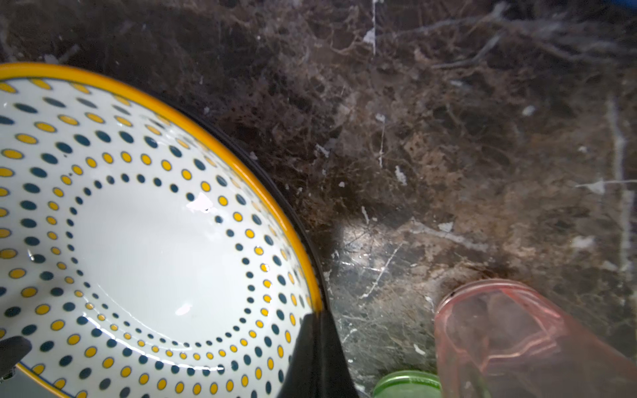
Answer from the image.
The z-distance from the camera to the dotted plate at 156,292 is 143 mm.
The lateral shift required before the jaws line up with the dotted plate at 156,292 is 103 mm to the left.
